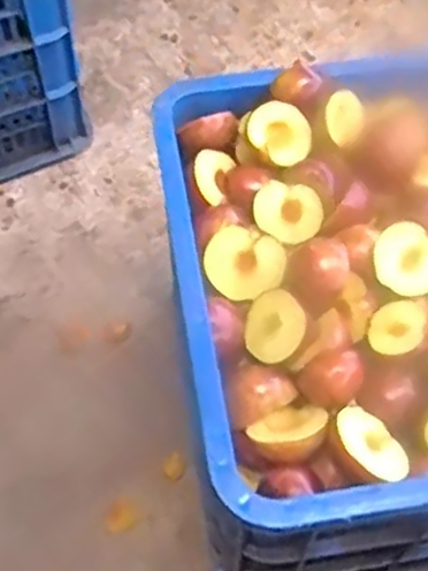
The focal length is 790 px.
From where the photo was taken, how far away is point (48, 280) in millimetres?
944

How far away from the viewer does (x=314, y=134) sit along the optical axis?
0.65m

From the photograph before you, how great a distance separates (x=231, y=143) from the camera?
65.5cm

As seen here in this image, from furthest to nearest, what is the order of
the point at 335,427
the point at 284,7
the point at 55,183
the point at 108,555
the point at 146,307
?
the point at 284,7 > the point at 55,183 > the point at 146,307 > the point at 108,555 > the point at 335,427

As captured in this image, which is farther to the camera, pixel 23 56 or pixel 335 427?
pixel 23 56

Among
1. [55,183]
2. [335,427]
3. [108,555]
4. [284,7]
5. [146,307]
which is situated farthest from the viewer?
[284,7]

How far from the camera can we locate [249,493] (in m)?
0.50

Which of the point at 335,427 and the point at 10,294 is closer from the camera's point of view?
the point at 335,427

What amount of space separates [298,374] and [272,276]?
0.08 meters

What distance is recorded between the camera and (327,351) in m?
0.53

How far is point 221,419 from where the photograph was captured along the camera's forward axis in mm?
525

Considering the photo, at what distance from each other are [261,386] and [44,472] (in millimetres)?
356

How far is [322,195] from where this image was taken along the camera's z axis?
610 mm

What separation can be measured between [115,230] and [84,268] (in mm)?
59

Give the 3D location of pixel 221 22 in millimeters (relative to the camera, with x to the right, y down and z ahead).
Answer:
(11, -390, 1150)

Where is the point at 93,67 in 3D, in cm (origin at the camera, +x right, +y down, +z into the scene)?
(-17.0, -30.9, 111.6)

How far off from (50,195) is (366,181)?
500 mm

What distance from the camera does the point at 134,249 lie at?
951 millimetres

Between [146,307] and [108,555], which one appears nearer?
[108,555]

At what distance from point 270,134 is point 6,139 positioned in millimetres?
416

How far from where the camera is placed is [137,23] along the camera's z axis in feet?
3.67

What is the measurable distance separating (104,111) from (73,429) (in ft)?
1.66

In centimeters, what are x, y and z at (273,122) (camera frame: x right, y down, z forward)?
(4.8, -13.3, 63.9)
